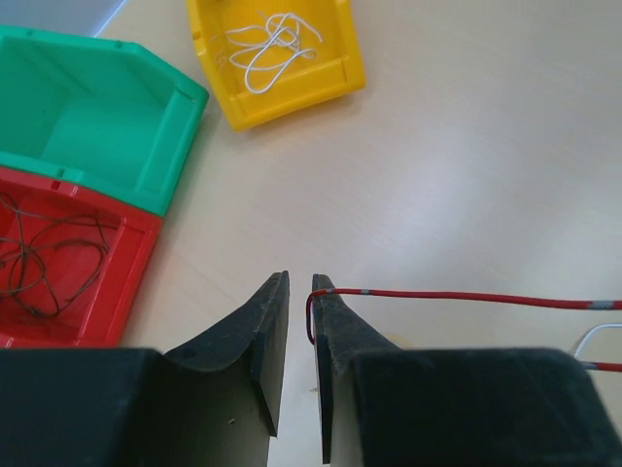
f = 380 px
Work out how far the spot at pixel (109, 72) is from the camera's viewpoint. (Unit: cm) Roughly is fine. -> 33 centimeters
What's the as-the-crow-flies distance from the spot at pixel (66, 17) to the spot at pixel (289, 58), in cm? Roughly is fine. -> 24 centimeters
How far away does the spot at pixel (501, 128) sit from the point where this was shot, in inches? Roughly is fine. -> 12 inches
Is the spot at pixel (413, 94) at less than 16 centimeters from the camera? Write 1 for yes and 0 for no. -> 0
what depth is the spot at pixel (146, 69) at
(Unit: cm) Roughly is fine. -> 31 centimeters
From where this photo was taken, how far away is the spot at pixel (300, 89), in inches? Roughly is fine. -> 12 inches
